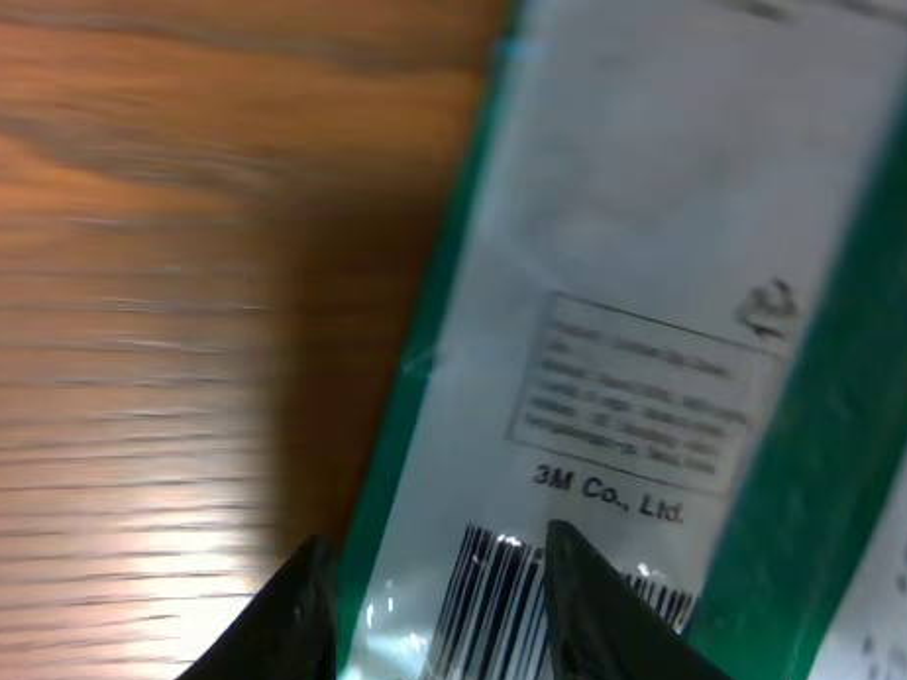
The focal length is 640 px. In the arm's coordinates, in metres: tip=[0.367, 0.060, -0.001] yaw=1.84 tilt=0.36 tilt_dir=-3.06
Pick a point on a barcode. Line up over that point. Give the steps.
Barcode: pixel (487, 578)
Where the gripper would land: (423, 575)
Error right in the picture ≈ 0.010 m
Error up in the picture ≈ 0.000 m
Picture right, in the arm's axes = (cos(yaw), sin(yaw)) = (cos(1.84), sin(1.84)) = (-0.266, 0.964)
Picture up, in the arm's axes = (-sin(yaw), cos(yaw)) = (-0.964, -0.266)
Move = error right · picture right + error up · picture up = 0.010 · (-0.266, 0.964) + 0.000 · (-0.964, -0.266) = (-0.003, 0.010) m
Target = tip + move = (0.367, 0.060) + (-0.003, 0.010) = (0.364, 0.070) m
Length of the move = √((-0.003)² + 0.010²) = 0.010 m
Lined up already (within 0.02 m)? 0.010 < 0.02, so yes
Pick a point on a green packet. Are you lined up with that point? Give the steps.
Green packet: pixel (666, 295)
Where the gripper would land: (423, 575)
Error right in the picture ≈ 0.036 m
Error up in the picture ≈ 0.043 m
Picture right, in the arm's axes = (cos(yaw), sin(yaw)) = (cos(1.84), sin(1.84)) = (-0.266, 0.964)
Picture up, in the arm's axes = (-sin(yaw), cos(yaw)) = (-0.964, -0.266)
Move = error right · picture right + error up · picture up = 0.036 · (-0.266, 0.964) + 0.043 · (-0.964, -0.266) = (-0.051, 0.023) m
Target = tip + move = (0.367, 0.060) + (-0.051, 0.023) = (0.316, 0.083) m
Length of the move = √((-0.051)² + 0.023²) = 0.056 m
Lined up (within 0.02 m)? 0.056 ≥ 0.02, so no
